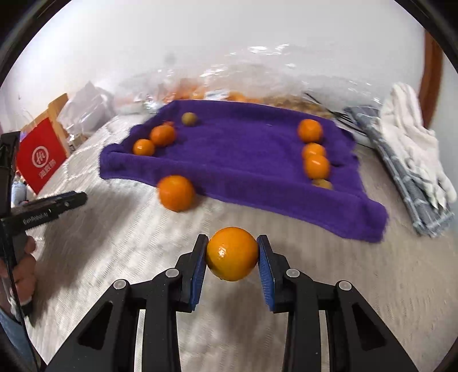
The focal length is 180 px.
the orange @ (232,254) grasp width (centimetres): 3.3
